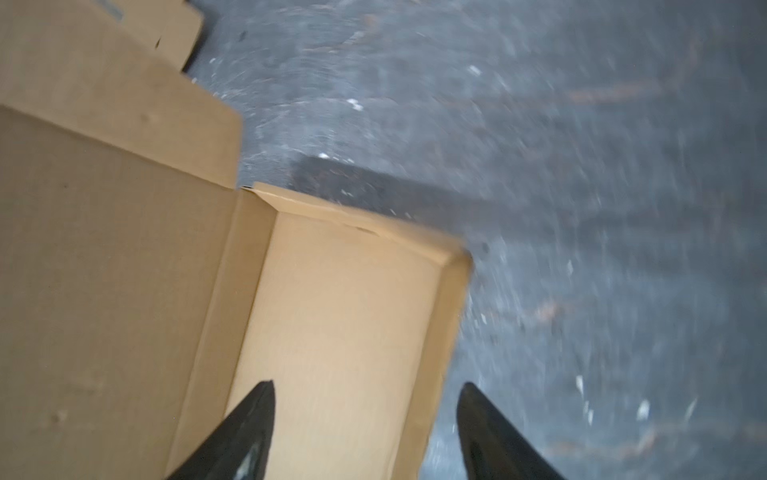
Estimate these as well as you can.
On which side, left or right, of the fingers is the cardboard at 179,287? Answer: left
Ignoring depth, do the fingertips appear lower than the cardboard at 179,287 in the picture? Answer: yes
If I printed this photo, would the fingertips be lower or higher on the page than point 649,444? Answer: higher
